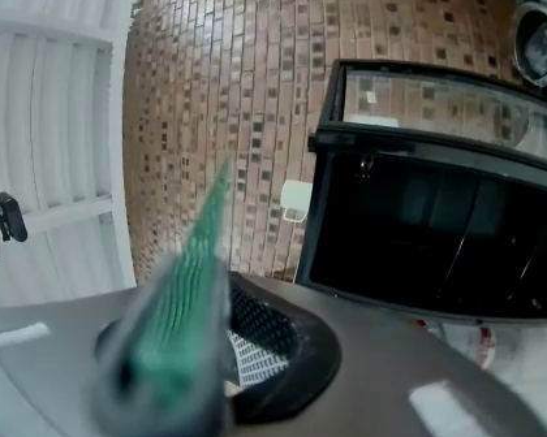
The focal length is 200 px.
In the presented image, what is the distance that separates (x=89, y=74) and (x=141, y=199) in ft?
4.045

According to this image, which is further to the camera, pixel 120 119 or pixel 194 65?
pixel 120 119

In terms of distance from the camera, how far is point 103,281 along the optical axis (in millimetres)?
1608

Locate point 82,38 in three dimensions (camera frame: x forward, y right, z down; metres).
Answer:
(0.628, -1.397, -1.346)

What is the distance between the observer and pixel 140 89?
0.889 meters

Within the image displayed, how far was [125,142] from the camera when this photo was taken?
1.073m

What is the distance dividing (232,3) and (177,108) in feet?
2.047

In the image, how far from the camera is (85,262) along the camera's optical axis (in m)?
1.364

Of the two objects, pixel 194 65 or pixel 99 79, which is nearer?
pixel 194 65

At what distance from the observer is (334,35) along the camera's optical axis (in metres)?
0.559

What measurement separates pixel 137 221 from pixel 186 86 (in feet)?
3.507

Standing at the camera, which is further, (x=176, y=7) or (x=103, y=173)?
(x=103, y=173)

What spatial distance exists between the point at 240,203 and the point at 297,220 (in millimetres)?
418

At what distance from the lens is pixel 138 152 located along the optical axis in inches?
41.57

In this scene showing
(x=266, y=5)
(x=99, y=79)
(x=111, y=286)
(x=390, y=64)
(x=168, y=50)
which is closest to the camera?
(x=390, y=64)

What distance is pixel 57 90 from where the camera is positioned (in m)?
0.699

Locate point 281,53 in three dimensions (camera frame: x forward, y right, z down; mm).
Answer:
(635, 69, -655)

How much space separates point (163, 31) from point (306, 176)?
119.0 cm

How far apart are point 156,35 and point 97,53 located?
0.842 meters

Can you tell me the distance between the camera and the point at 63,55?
0.602m

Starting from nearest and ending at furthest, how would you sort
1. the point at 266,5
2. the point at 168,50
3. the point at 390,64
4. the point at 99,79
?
the point at 390,64
the point at 266,5
the point at 168,50
the point at 99,79

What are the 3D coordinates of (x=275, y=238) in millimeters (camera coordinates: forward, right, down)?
(928, 10, 93)

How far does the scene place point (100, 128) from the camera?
117.1cm
